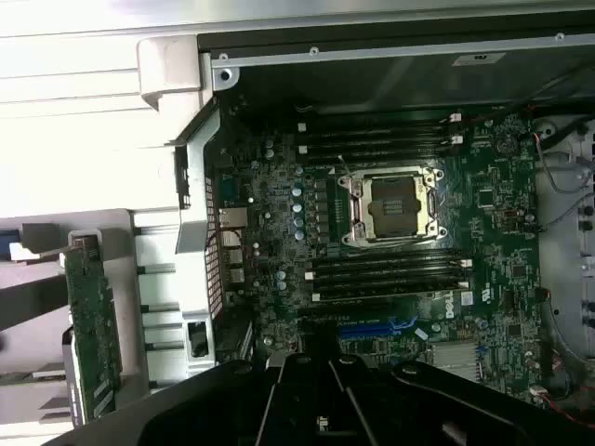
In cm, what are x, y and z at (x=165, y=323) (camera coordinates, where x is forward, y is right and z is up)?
(37.0, -13.2, -9.8)

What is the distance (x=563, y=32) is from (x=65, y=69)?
1.351 ft

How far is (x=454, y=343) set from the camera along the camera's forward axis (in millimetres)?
353

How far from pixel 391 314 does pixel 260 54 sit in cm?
26.2

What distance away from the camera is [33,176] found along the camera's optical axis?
36.3 cm

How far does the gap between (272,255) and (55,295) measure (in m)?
0.202

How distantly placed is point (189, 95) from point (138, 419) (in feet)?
0.553

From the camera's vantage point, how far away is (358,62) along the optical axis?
20.8 centimetres

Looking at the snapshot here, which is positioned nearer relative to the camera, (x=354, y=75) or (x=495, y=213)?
(x=354, y=75)

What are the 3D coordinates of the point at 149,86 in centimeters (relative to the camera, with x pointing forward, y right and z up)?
(20.0, -8.1, 7.8)

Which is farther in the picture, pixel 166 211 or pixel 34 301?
pixel 166 211

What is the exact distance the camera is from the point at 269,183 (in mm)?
348

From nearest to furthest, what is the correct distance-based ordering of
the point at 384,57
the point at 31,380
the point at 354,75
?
the point at 384,57
the point at 354,75
the point at 31,380

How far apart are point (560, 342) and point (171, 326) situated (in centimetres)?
38.9

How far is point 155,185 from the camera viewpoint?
1.191 ft

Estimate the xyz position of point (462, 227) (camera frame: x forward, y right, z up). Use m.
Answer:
(0.352, 0.160, 0.000)

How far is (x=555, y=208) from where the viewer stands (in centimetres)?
36.1

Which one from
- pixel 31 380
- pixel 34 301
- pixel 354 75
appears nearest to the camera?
pixel 354 75

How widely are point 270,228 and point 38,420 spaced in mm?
305

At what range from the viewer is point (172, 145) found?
0.694 ft

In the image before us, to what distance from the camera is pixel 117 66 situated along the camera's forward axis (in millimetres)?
358

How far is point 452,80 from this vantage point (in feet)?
0.902

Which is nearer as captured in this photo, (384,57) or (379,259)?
(384,57)
